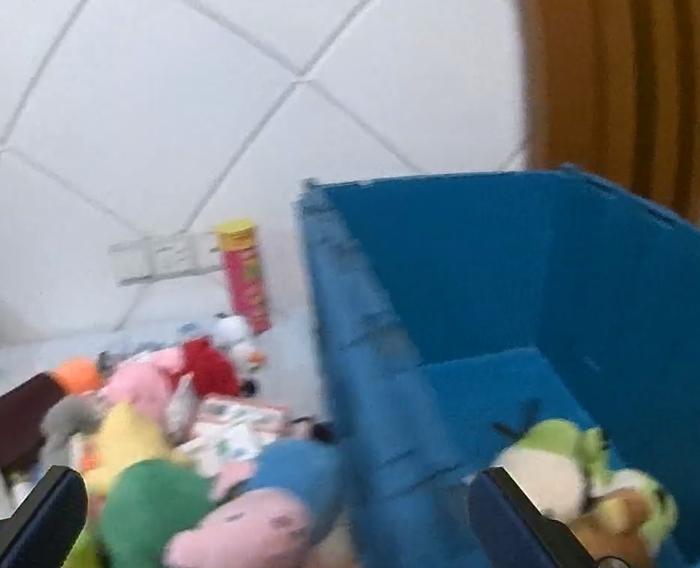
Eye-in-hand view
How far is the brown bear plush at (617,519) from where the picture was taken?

9.8 inches

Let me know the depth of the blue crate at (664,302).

17.6 inches

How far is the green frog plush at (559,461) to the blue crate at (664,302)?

8.9 inches

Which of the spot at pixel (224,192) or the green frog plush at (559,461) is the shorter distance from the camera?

The green frog plush at (559,461)

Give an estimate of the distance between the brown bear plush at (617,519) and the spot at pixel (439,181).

18.9 inches

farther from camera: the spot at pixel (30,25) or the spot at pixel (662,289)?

The spot at pixel (30,25)

